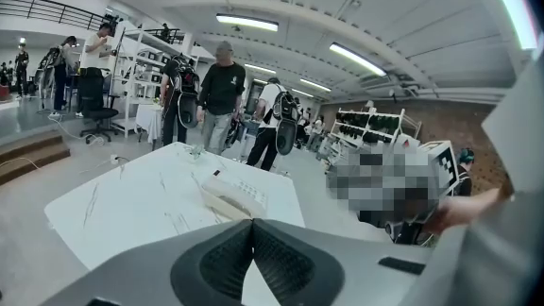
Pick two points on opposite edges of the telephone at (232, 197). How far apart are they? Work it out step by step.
Physical size ≈ 20.0 cm
Edges: (204, 181), (264, 215)
Size in the image = sqrt((264 - 204)^2 + (215 - 181)^2) = 69 px
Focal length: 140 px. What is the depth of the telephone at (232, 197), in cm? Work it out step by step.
Distance from the camera = focal length * physical size / size in the image = 140 * 20.0 / 69 = 40.6 cm
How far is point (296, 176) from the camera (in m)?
2.723
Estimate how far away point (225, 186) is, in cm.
39.9
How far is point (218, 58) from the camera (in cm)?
136.0
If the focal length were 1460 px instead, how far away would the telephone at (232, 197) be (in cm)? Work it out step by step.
Distance from the camera = focal length * physical size / size in the image = 1460 * 20.0 / 69 = 423.2 cm
